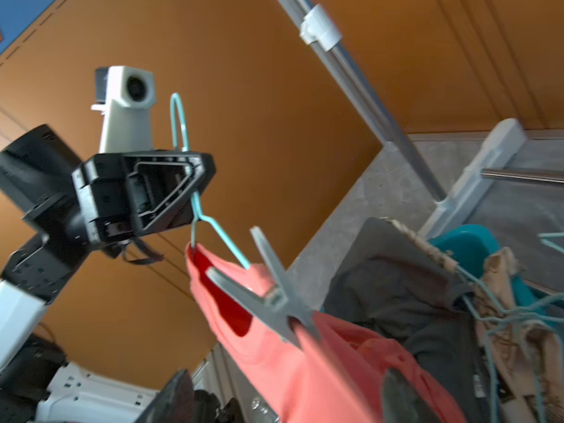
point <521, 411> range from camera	30.2 cm
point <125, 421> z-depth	49.0 cm
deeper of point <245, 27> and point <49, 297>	Point <245, 27>
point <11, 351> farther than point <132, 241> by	12.1 cm
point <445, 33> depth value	56.4 cm
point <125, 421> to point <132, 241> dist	35.7 cm
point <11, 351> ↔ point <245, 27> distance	72.6 cm
